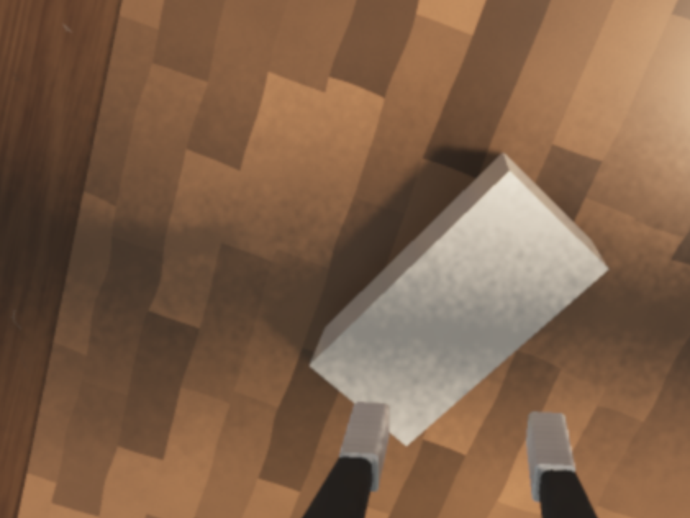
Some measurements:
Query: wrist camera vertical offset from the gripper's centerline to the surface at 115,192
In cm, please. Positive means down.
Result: -1.3
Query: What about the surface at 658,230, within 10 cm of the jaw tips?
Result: no
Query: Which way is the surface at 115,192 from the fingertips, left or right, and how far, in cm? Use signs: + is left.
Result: 13.7
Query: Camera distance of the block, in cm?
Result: 23.8
